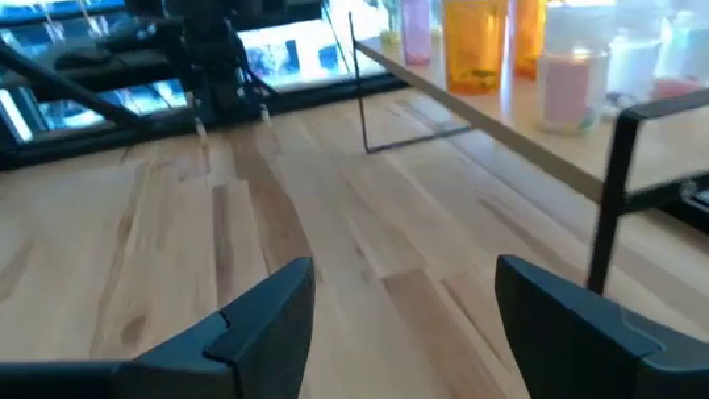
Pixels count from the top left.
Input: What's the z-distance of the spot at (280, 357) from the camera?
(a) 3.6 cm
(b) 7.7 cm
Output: b
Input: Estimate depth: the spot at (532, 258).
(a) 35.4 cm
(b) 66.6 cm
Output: a
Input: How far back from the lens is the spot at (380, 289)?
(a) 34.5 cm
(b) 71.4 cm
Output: a
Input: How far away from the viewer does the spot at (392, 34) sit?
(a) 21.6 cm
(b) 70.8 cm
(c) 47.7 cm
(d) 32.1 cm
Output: c
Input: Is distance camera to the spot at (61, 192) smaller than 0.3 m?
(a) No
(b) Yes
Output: a
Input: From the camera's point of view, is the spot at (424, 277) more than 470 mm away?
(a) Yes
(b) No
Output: b
